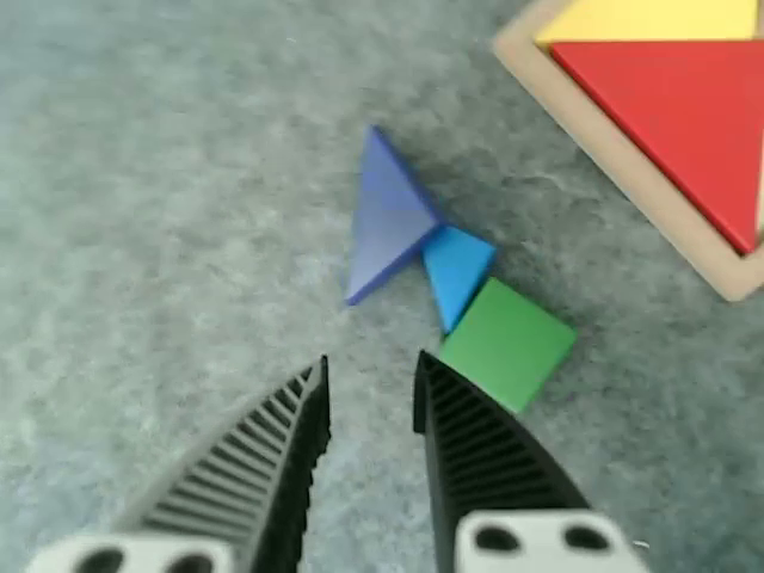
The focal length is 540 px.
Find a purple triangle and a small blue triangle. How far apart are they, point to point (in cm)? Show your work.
Purple triangle: at (388, 220), depth ≈ 19.6 cm
Small blue triangle: at (456, 269), depth ≈ 19.5 cm
Offset in the image plane ≈ 3.0 cm
Depth offset = 19.6 − 19.5 = 0.1 cm
Straight-line distance = √(offset in the image plane² + depth offset²) = √(3.0² + 0.1²) = 3.0 cm
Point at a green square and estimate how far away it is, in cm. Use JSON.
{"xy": [507, 344], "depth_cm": 18.7}
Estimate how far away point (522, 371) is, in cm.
18.6
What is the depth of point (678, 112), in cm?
18.3
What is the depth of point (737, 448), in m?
0.180
